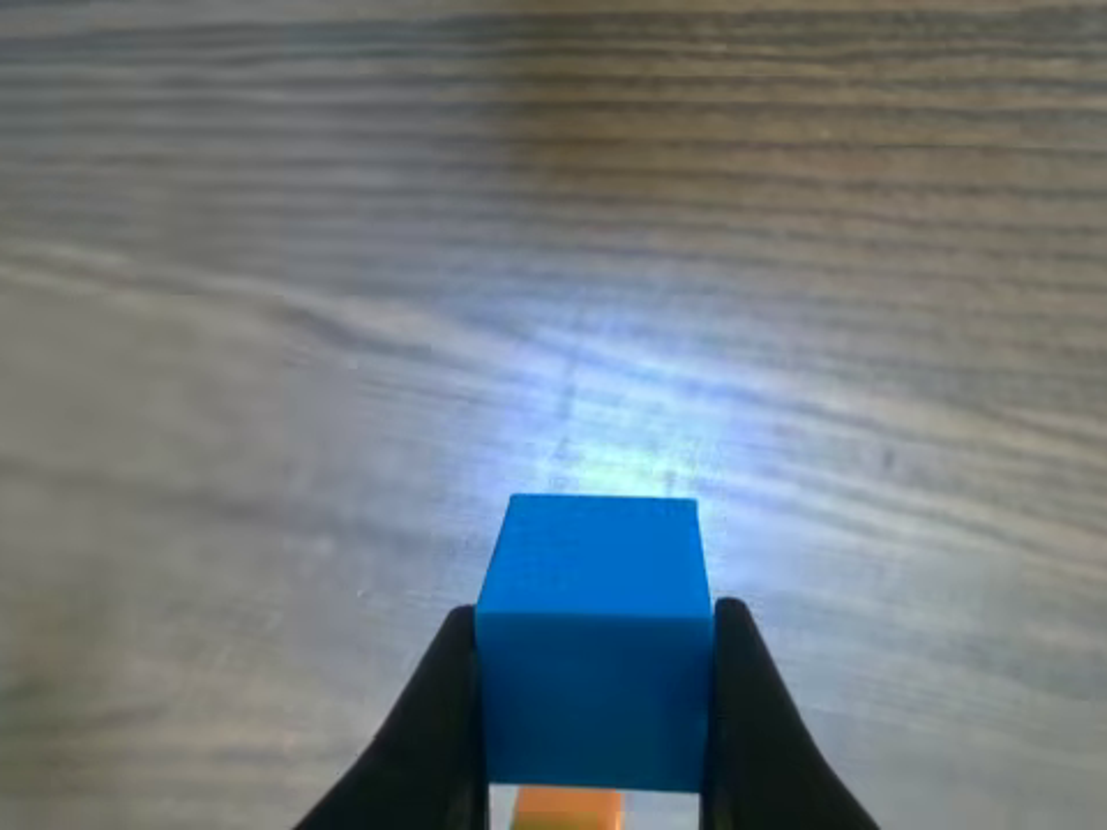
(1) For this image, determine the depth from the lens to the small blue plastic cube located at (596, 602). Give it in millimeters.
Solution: 85 millimeters
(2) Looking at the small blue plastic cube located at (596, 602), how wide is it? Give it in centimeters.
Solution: 2.6 centimeters
